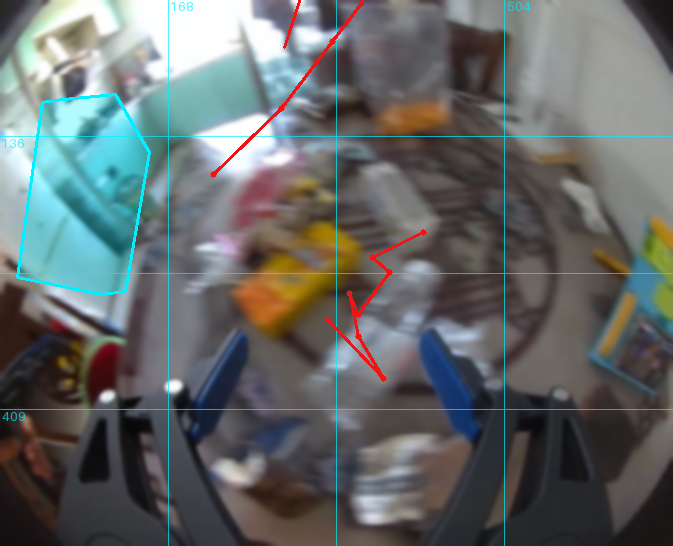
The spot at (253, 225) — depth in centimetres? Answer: 31
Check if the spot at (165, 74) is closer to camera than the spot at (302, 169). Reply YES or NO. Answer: NO.
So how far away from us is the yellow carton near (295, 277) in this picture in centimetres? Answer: 26
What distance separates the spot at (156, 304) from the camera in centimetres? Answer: 31
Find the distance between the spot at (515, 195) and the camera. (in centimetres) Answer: 33
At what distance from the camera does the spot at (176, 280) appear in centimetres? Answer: 33
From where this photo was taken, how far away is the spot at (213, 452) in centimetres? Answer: 20
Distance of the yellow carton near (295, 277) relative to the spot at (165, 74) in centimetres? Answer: 301
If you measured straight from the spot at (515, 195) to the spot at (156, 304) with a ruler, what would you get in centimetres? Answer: 57
